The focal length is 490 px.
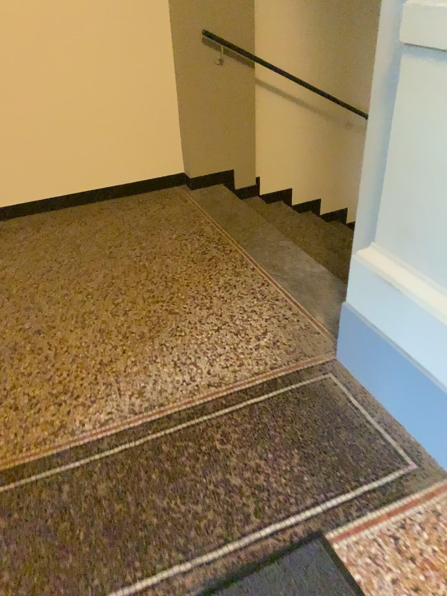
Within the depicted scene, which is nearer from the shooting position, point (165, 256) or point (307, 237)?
point (165, 256)

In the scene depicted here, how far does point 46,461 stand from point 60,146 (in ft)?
7.35

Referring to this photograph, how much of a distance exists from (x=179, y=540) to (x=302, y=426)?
58 centimetres

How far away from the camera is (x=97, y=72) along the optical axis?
313cm

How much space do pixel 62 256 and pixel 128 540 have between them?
1885mm

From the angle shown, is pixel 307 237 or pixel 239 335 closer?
pixel 239 335

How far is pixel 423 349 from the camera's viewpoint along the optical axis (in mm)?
1549

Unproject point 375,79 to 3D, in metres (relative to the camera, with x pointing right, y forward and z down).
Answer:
(0.50, 1.63, -0.70)

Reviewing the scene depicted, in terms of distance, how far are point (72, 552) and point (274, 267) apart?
5.57 feet

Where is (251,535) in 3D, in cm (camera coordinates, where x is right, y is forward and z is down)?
(8, 144, 71)

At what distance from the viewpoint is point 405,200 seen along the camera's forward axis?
1520 millimetres

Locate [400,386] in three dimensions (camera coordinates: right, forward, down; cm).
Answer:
(61, 169, 32)

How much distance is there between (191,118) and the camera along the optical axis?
3408 millimetres

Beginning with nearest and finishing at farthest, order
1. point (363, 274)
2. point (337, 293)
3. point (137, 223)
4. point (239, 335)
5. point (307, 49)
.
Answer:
point (363, 274) → point (239, 335) → point (337, 293) → point (137, 223) → point (307, 49)

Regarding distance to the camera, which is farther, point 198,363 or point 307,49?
point 307,49

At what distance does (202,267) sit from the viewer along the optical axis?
2744 millimetres

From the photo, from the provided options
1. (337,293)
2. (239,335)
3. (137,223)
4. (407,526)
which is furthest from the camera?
(137,223)

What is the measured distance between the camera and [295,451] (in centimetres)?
168

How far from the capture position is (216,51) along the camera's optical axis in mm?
3252

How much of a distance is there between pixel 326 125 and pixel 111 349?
2.81 metres

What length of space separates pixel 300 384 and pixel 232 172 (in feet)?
7.34

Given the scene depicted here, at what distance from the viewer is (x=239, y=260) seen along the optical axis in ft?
9.15

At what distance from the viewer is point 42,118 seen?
10.3 ft
